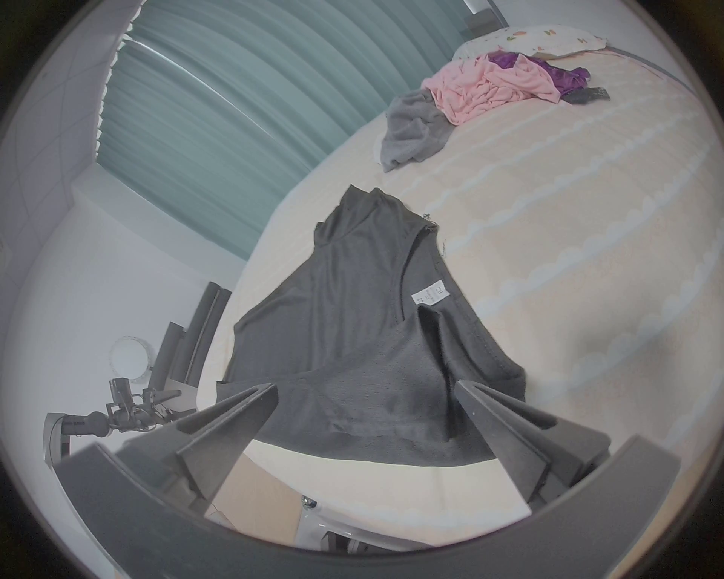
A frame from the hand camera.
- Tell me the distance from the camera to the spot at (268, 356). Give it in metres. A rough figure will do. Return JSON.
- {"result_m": 0.34}
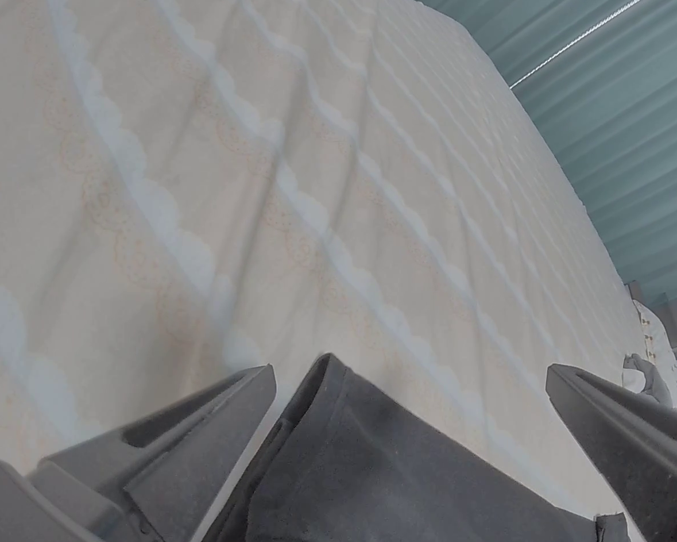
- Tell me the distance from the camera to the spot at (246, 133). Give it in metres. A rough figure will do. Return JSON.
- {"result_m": 0.17}
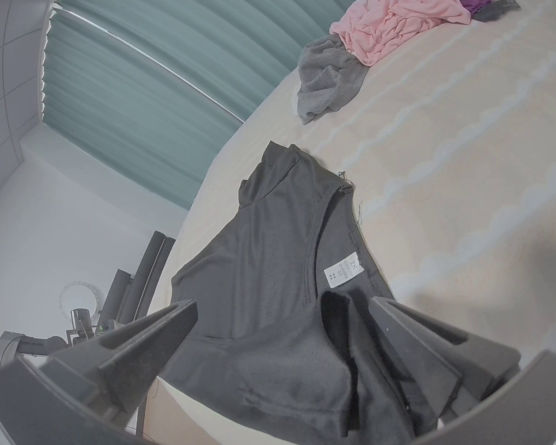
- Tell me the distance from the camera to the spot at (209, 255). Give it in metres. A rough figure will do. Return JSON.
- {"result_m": 0.42}
